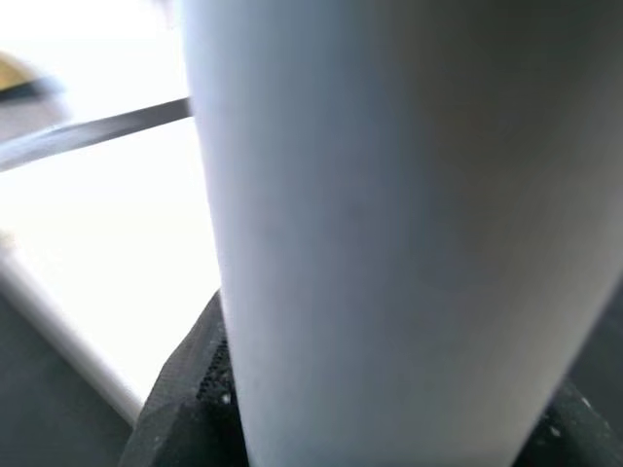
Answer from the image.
Input: Tell me the distance from the viewpoint to pixel column 276, row 49.
Output: About 42 mm.
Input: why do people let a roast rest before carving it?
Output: resting helps the meat hold onto its juices when you cut it.
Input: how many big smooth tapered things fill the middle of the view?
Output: there's just one.
Input: Distance from the leg near column 389, row 233 to pixel column 460, row 362?
Output: 22 mm or so.
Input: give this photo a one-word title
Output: closeup
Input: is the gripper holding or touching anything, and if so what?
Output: it looks like it's up against a smooth grey-white tapered object, though it's too close to tell if it's gripped.
Input: Tell me the distance from the viewpoint to the leg near column 389, row 233.
Output: 47 mm, roughly.
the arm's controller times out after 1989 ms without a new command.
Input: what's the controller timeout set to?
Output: 1989 ms
